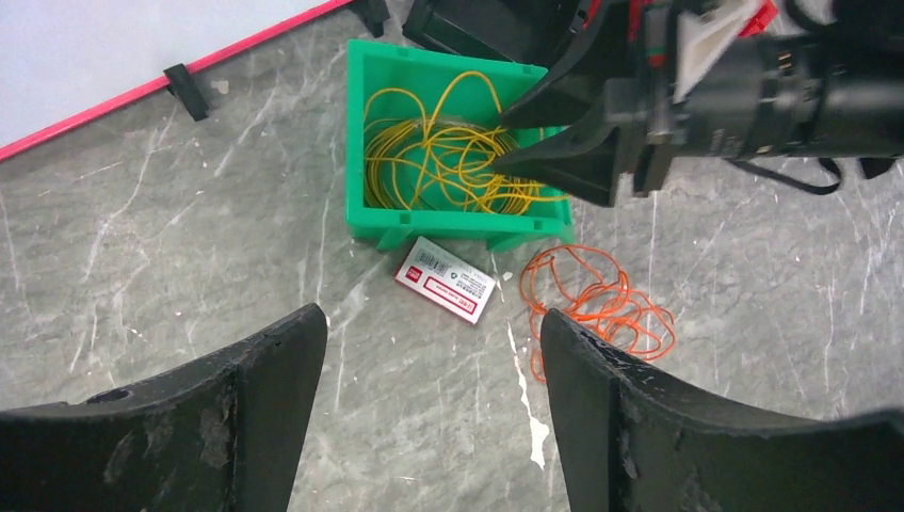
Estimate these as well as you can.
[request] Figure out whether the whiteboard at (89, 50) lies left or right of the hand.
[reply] left
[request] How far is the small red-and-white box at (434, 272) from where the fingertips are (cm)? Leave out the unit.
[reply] 19.2
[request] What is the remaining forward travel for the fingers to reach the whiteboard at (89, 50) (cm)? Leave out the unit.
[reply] 18.8
